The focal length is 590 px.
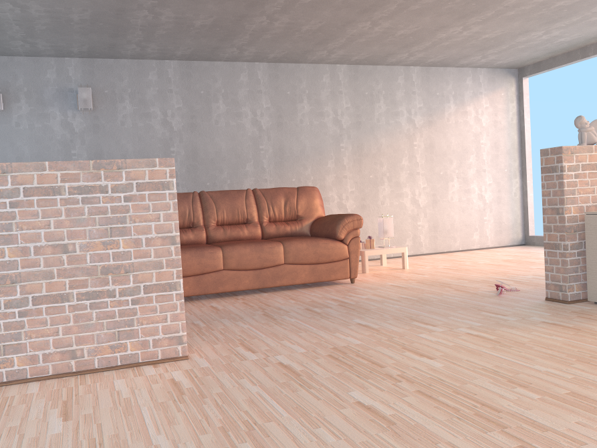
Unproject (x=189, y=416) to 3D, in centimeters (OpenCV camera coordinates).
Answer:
(-41, 73, 223)

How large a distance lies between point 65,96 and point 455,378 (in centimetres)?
528

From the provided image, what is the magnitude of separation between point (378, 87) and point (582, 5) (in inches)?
101

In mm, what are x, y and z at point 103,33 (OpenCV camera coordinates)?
(-1816, -1775, 5526)

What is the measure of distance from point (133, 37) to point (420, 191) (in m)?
4.06

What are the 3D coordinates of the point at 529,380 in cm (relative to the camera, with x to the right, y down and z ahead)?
(95, 64, 245)

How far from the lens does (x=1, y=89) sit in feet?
19.8

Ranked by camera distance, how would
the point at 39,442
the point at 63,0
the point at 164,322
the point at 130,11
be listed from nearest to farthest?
the point at 39,442 → the point at 164,322 → the point at 63,0 → the point at 130,11

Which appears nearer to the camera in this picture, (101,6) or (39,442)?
(39,442)

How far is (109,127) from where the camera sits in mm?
6427

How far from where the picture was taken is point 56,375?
2870 mm

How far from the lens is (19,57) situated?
610cm

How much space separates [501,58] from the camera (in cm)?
763

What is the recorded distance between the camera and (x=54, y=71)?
6.22 meters

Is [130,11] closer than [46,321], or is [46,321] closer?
[46,321]

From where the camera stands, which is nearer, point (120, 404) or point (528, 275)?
point (120, 404)

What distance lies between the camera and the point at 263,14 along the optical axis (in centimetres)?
527

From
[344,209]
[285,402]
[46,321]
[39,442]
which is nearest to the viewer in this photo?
[39,442]

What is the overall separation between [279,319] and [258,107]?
3642 mm

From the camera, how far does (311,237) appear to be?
5552mm

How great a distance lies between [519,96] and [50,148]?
20.2ft

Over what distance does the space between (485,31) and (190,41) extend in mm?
3065

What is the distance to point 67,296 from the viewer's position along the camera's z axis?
289 cm
